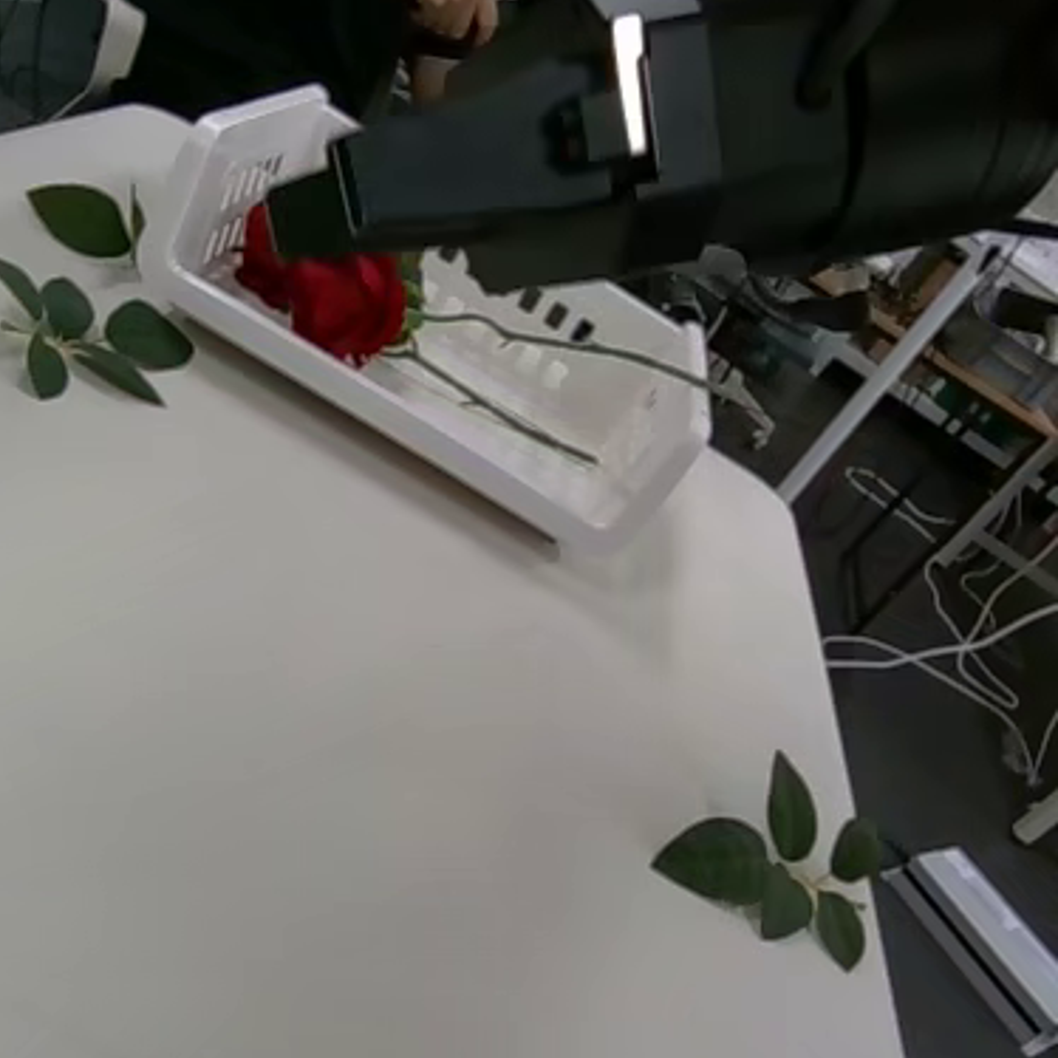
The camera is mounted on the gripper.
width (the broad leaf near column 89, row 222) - 2.0 inches
